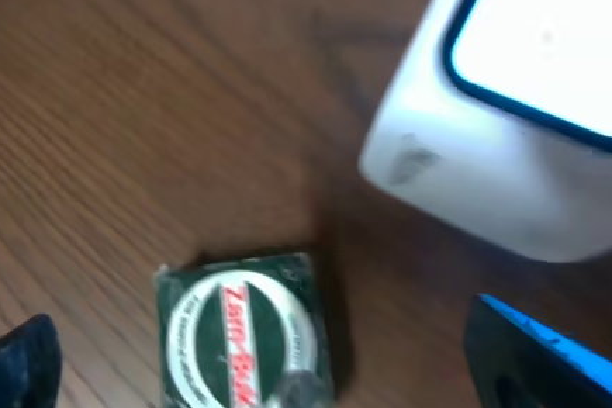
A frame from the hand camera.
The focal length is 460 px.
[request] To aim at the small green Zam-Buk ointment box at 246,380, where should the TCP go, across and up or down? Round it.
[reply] 0 cm left, then 7 cm down.
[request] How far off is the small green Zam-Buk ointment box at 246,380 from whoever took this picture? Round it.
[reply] 17 cm.
